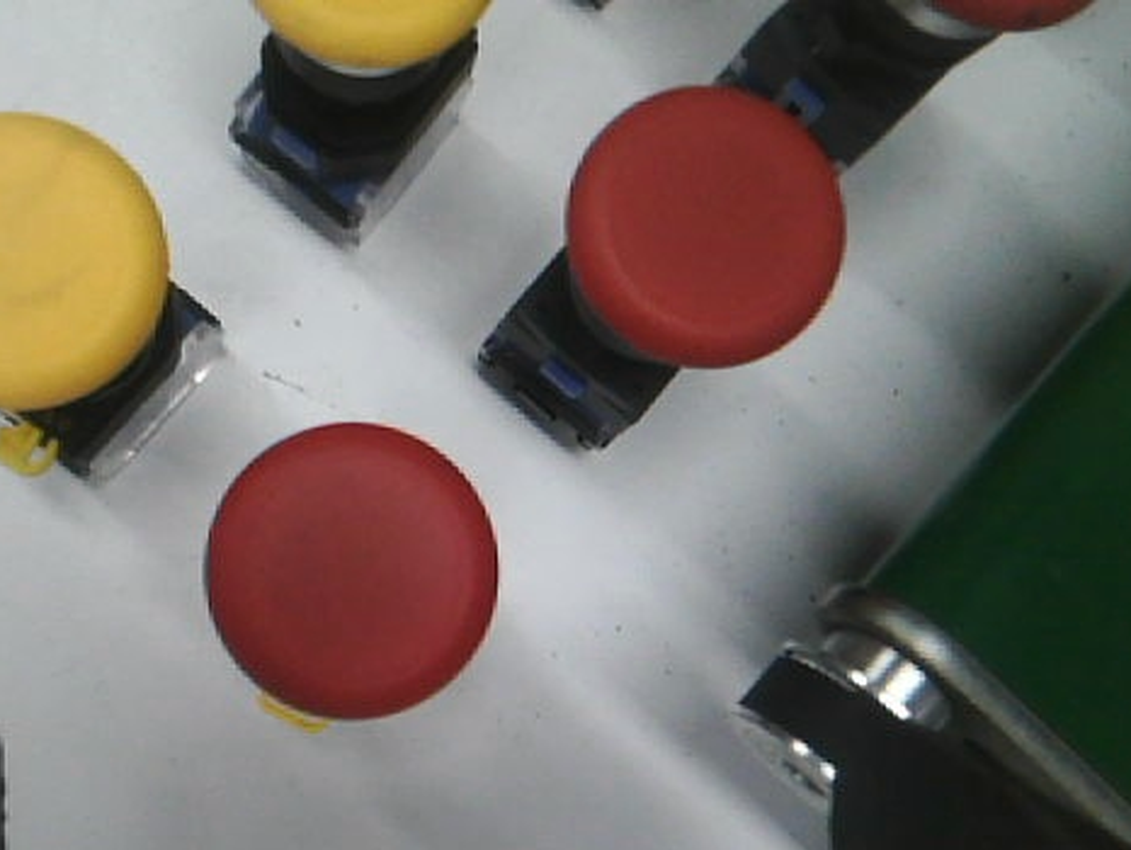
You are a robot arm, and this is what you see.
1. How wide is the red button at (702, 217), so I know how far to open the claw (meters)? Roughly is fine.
approx. 0.04 meters
